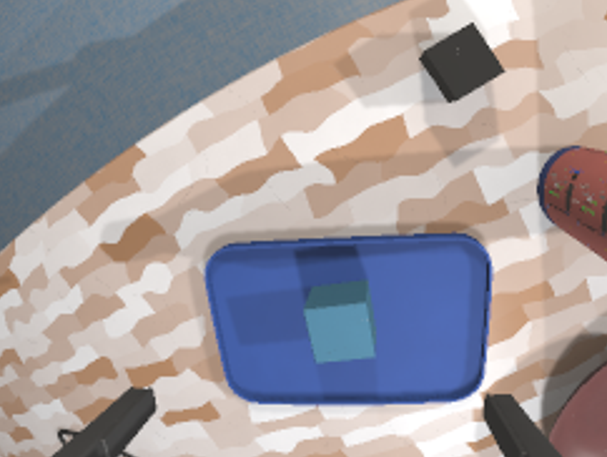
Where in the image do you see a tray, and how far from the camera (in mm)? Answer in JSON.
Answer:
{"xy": [410, 315], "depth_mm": 328}

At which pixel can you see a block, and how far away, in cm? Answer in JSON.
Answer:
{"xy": [342, 322], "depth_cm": 29.1}

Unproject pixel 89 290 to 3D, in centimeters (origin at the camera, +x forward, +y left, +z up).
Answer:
(38.2, 21.0, -5.5)

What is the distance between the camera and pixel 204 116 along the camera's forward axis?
12.61 inches

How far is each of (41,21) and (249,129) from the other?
138.9 cm

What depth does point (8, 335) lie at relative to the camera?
1.397ft

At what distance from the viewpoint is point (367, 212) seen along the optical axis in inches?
12.47

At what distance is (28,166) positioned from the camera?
132.3cm

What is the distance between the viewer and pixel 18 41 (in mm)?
1214

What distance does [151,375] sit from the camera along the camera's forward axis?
394 mm

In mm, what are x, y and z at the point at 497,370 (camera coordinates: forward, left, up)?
(329, -167, -121)

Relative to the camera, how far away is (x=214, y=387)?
0.384m

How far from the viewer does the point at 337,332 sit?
294 millimetres
